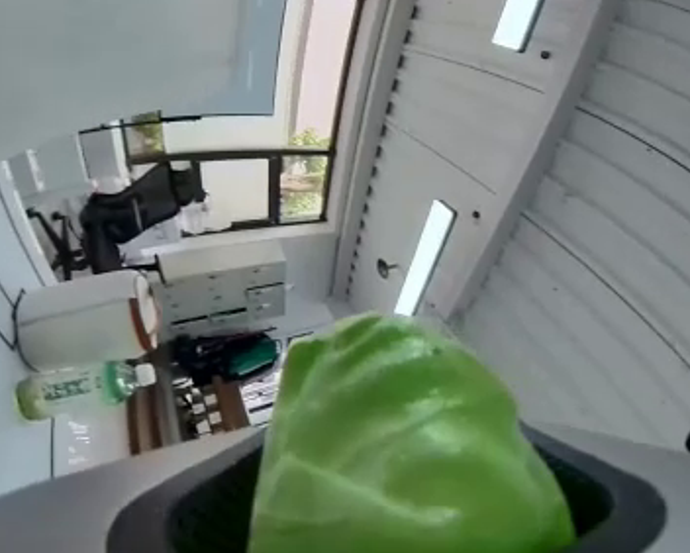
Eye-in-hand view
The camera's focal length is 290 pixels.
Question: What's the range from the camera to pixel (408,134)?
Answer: Pixel (408,134) has a depth from the camera of 259.9 cm.

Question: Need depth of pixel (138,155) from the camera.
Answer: Pixel (138,155) sits 258.1 cm from the camera.

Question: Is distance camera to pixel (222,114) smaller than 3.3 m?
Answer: Yes

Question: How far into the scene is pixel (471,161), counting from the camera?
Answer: Measured from the camera, pixel (471,161) is 200.0 cm away.

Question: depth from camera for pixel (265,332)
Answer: Seen from the camera, pixel (265,332) lies at a depth of 402.9 cm.

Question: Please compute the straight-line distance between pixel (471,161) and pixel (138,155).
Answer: Between pixel (471,161) and pixel (138,155), the distance is 304.3 cm.

